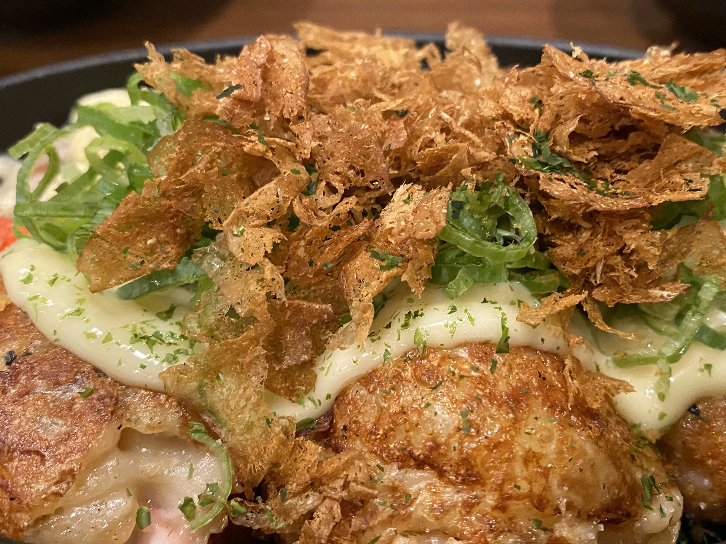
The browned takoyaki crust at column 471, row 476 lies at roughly 11 centimetres from the camera.
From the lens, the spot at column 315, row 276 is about 12 centimetres away.
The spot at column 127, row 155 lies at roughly 13 centimetres from the camera.
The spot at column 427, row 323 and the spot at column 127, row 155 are 5 centimetres apart.
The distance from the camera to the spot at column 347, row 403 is 11 centimetres.
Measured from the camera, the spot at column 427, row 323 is 11 centimetres away.
